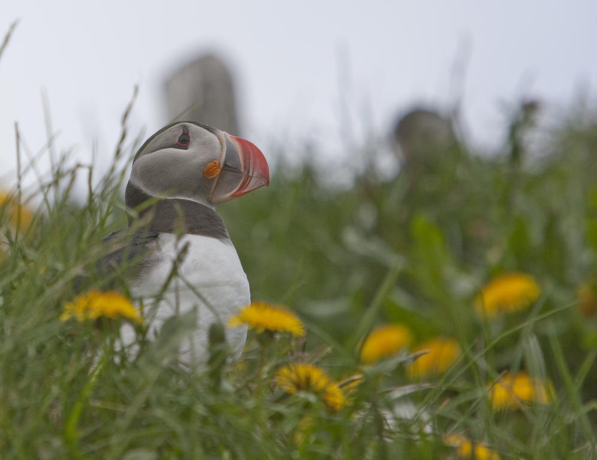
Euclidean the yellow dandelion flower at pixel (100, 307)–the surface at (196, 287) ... 0.072 m.
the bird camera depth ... 0.732 m.
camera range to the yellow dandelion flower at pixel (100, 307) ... 0.647 m.
